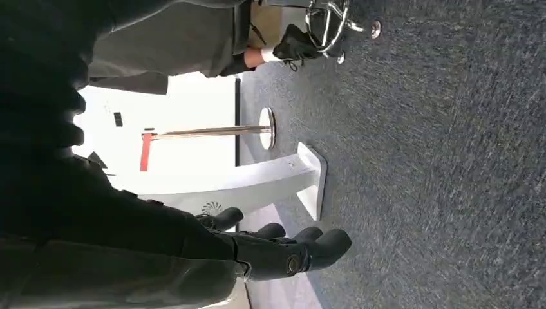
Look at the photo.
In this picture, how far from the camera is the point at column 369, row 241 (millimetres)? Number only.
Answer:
1246
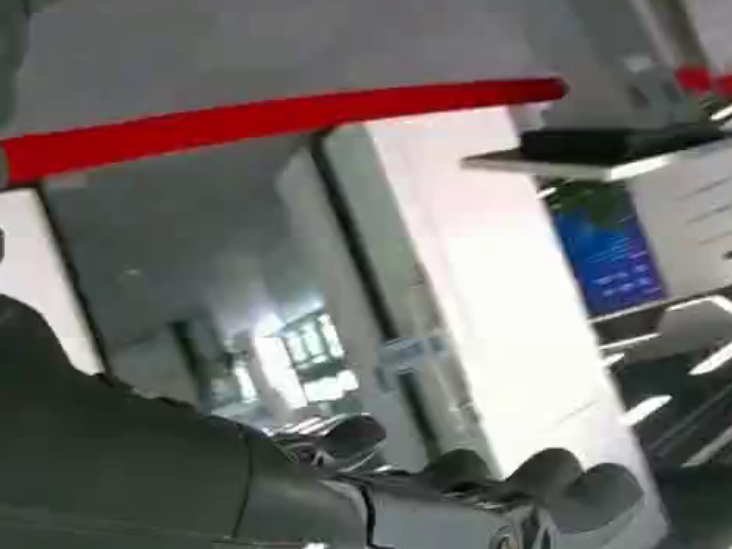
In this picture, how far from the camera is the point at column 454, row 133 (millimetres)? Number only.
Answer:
3432
